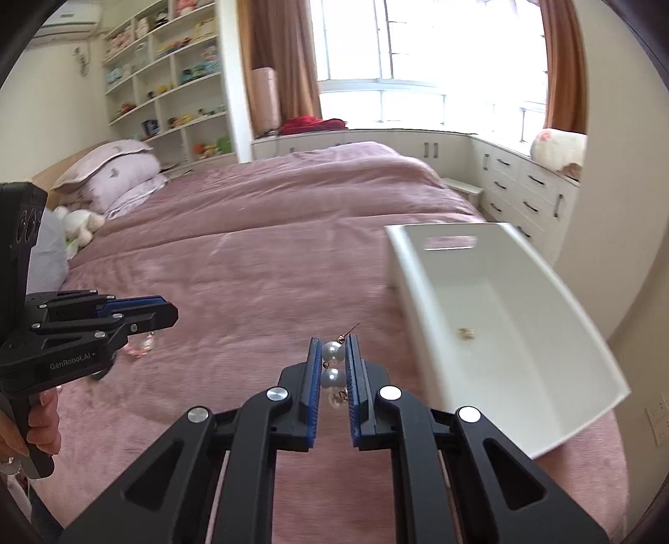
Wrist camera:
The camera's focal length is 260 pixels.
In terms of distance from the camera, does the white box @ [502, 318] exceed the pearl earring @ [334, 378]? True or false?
true

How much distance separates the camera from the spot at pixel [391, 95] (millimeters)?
~2005 mm

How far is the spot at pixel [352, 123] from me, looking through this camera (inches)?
~79 in

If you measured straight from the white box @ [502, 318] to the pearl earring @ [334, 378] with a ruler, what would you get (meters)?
~0.30 m

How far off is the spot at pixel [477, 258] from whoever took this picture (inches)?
~13 in

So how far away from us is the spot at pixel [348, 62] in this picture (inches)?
~71 in

